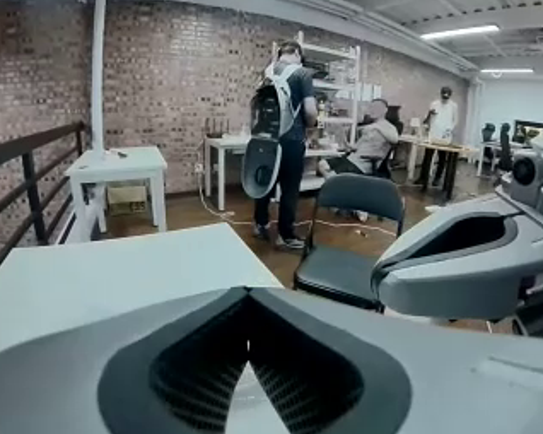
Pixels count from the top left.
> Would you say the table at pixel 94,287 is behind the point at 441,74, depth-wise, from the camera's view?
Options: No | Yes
No
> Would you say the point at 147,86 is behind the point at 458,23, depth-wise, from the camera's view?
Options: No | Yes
No
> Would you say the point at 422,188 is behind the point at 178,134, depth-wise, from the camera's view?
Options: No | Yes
Yes
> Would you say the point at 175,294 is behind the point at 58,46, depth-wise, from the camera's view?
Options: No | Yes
No
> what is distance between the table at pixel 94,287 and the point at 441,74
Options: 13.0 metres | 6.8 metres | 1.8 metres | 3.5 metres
6.8 metres
